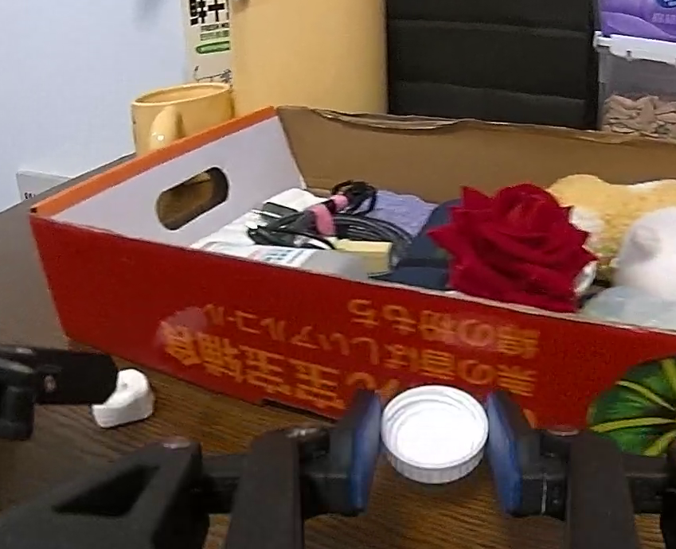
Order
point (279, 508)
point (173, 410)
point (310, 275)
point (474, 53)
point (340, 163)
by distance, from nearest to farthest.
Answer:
point (279, 508) < point (310, 275) < point (173, 410) < point (340, 163) < point (474, 53)

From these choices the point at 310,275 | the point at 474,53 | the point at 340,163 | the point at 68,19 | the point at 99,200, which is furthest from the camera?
the point at 68,19

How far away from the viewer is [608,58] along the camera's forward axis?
430mm

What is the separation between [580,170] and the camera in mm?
346

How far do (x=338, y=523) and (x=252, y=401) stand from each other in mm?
70

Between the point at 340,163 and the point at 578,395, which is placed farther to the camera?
the point at 340,163

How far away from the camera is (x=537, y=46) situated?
476 mm

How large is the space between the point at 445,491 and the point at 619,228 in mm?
164

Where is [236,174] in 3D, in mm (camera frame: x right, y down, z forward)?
(-69, -66, 390)

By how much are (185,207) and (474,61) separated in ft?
1.031

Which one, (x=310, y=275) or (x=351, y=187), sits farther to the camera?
(x=351, y=187)

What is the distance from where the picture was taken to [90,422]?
0.234 metres

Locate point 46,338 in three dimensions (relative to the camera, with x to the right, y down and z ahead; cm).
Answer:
(-16.2, 3.5, 29.7)

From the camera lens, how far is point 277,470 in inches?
3.31

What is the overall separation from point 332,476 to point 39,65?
124.3 centimetres

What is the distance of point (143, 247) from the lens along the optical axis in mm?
220

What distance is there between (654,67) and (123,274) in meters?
0.416

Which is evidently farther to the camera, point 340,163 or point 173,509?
point 340,163

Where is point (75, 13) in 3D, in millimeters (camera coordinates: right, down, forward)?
(-506, -471, 948)

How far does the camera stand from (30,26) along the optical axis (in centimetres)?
103.4

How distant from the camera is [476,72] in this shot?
51.8 cm

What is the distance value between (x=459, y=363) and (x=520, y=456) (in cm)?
8.0

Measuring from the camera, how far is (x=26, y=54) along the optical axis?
3.520 ft
